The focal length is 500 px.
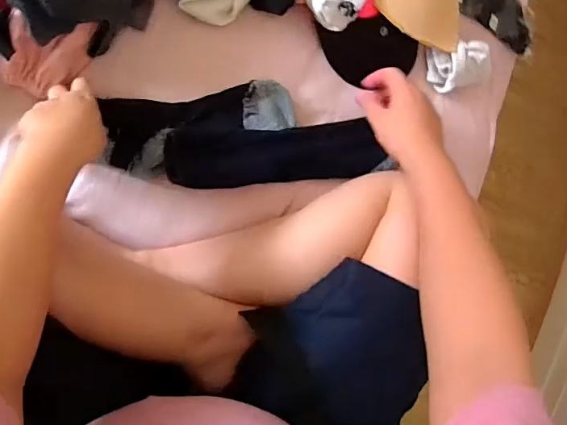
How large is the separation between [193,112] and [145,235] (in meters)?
0.142

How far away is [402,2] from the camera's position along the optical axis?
1.701 ft

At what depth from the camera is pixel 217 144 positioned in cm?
51.5

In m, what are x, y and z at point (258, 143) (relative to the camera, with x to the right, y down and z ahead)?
(-0.027, -0.075, 0.538)

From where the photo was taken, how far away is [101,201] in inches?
20.02

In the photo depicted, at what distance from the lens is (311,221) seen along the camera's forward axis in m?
0.501

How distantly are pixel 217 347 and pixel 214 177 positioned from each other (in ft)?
0.583

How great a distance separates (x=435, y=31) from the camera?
0.544 meters

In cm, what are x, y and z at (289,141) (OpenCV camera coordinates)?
(0.7, -8.1, 55.8)

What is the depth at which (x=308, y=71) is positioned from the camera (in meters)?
0.546

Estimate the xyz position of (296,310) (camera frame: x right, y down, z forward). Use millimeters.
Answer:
(13, 94, 467)

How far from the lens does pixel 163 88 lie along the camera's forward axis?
1.693ft

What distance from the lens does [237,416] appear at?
1.276 ft

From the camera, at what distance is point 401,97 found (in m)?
0.472
